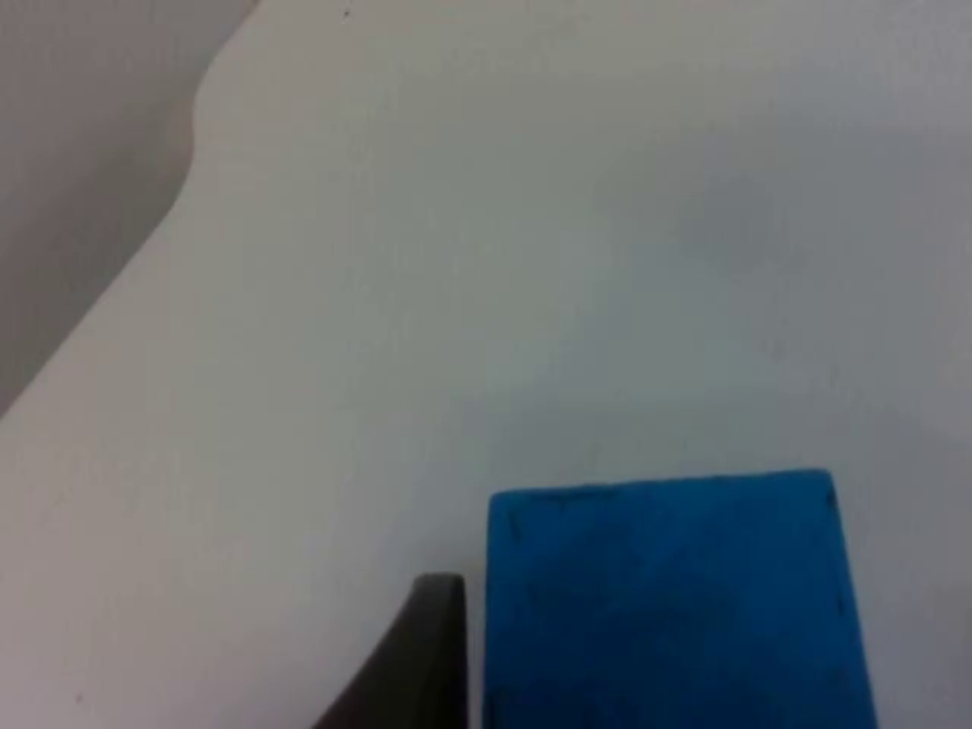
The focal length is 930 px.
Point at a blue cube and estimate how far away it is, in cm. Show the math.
Pixel: (676, 600)
Opposite edges: (486, 599), (855, 599)
Apparent size = 855 − 486 = 369 px
True size ≈ 4.7 cm
Distance = focal length × true size / apparent size = 930 × 4.7 / 369 = 11.8 cm
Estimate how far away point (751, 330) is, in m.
0.20
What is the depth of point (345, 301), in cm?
23.1
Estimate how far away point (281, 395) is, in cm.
22.1
